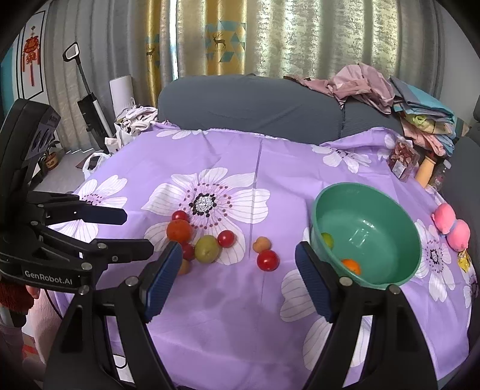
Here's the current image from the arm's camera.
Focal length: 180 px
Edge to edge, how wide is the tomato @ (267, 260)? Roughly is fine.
It's about 3 centimeters across.
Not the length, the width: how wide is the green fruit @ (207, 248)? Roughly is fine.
4 centimeters
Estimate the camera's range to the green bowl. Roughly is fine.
The camera is 29 centimeters from the green bowl.
